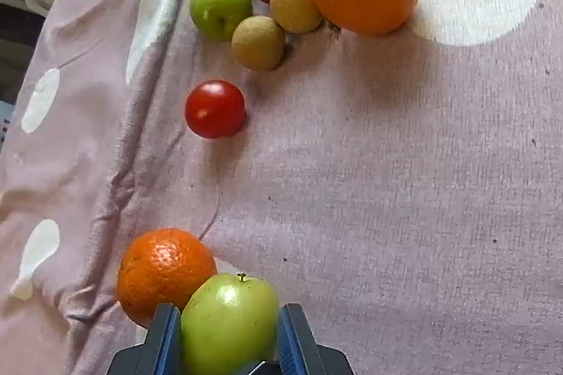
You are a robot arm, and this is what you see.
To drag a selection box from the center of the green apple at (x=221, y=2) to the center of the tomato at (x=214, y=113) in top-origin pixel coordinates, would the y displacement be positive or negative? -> Positive.
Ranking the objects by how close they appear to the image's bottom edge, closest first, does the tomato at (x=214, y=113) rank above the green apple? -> Yes.
